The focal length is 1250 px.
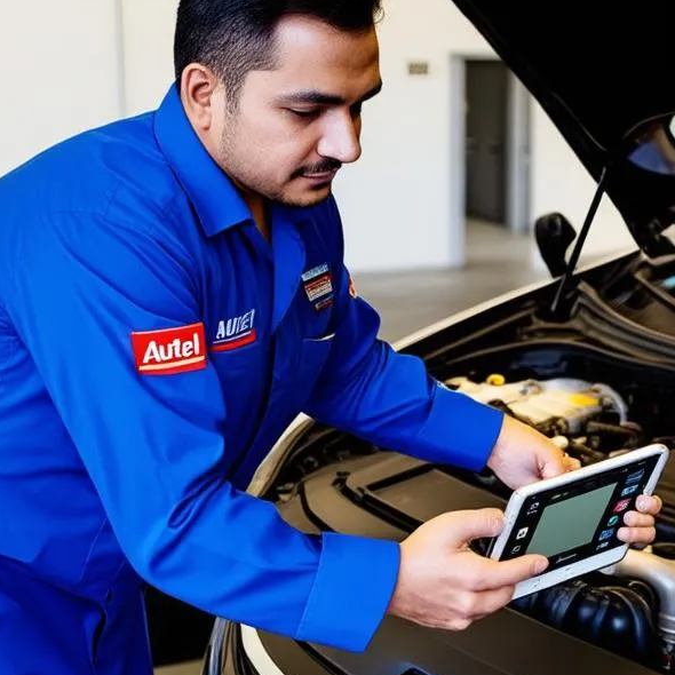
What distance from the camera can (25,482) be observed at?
4.47 feet

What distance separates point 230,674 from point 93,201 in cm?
74

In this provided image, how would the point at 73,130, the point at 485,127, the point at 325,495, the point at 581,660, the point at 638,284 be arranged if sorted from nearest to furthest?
the point at 581,660, the point at 325,495, the point at 638,284, the point at 73,130, the point at 485,127

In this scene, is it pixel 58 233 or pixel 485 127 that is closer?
pixel 58 233

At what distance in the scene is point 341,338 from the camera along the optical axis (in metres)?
1.69

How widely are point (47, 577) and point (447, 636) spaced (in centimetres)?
50

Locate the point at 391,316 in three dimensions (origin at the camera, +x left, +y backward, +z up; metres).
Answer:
(-0.26, -6.04, 0.10)

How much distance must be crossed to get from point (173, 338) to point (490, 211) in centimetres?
867

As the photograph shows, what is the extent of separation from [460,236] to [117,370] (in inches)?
242

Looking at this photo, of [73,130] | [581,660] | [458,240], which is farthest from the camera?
[458,240]

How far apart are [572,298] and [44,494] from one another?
139 centimetres

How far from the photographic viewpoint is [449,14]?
6.66 m

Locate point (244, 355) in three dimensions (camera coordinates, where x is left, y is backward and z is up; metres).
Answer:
(0.10, -1.39, -0.02)

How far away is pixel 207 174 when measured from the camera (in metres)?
1.33

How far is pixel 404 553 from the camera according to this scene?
121 cm

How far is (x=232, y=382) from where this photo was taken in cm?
139

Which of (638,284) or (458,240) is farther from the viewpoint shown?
(458,240)

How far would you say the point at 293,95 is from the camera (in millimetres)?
1204

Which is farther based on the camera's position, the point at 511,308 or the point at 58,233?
the point at 511,308

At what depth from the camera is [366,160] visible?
6.72 metres

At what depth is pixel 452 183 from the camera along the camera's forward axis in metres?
7.00

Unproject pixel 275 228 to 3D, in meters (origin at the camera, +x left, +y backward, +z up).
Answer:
(0.07, -1.46, 0.13)

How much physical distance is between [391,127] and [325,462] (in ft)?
15.7
